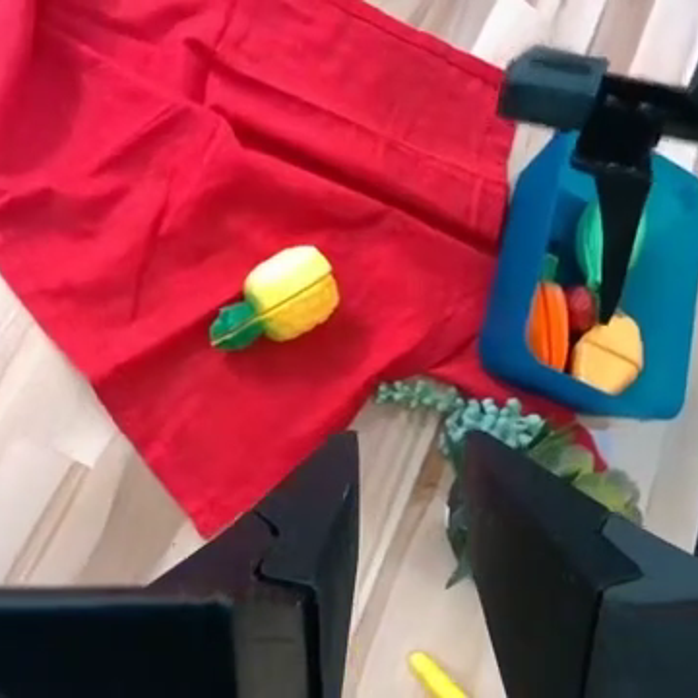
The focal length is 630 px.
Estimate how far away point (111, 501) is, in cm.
34.3
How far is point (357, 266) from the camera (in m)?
0.413
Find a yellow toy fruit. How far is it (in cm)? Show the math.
Pixel: (605, 365)
Opposite edges: (586, 332), (634, 380)
Span in the image = √((634 − 586)² + (380 − 332)²) = 68 px
True span ≈ 4.5 cm
Depth = focal length × true span ÷ span in the image = 630 × 4.5 ÷ 68 = 41.7 cm
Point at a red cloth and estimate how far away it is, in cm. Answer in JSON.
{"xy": [189, 134], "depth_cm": 38.0}
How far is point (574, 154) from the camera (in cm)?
22.0
